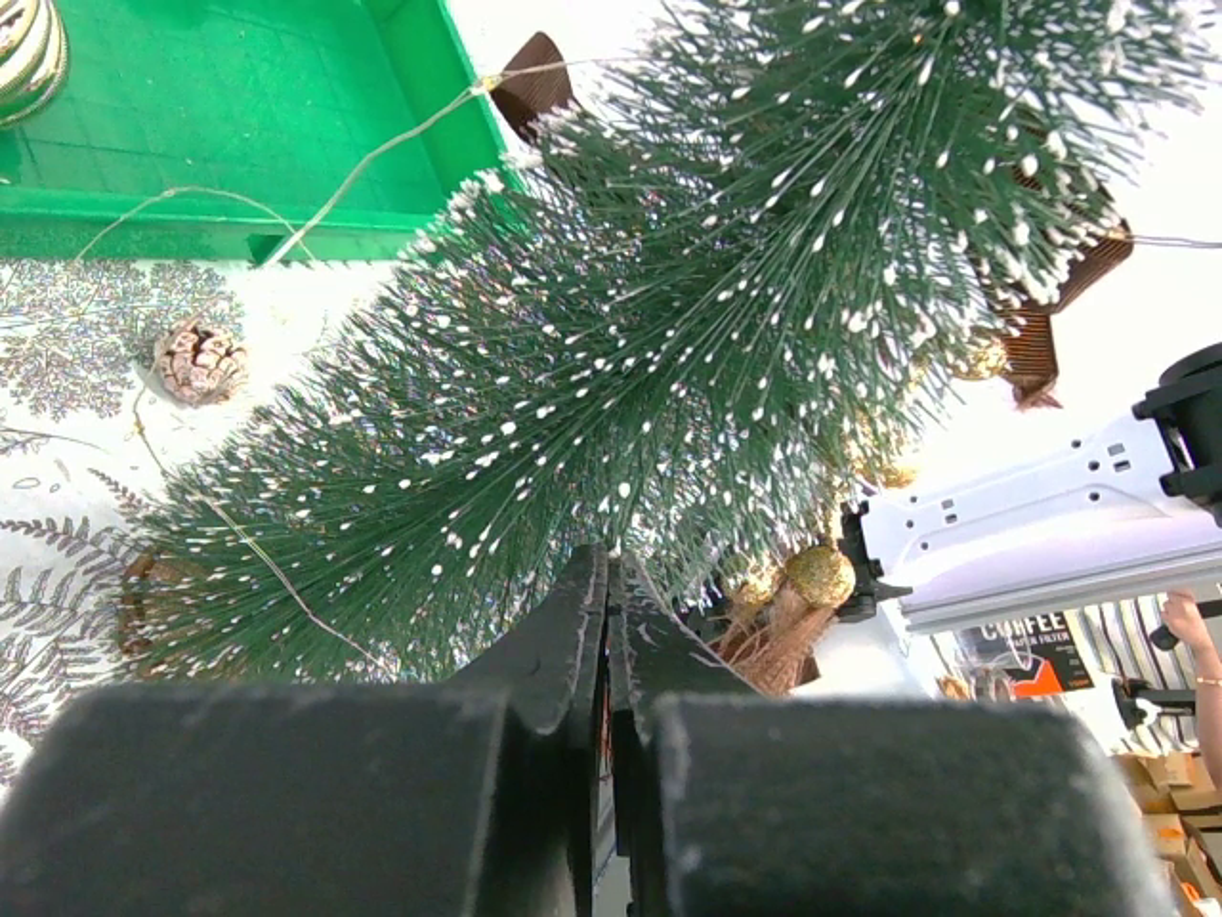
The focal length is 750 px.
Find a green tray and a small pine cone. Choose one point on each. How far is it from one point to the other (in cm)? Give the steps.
Green tray: pixel (256, 100), depth ≈ 44.2 cm
Small pine cone: pixel (201, 363), depth ≈ 35.5 cm
Offset across the image ≈ 17.1 cm
Depth offset = 44.2 − 35.5 = 8.7 cm
Total distance = √(offset across the image² + depth offset²) = √(17.1² + 8.7²) = 19.2 cm
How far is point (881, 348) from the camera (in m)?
0.15
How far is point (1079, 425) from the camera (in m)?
0.45
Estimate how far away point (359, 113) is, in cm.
50.3
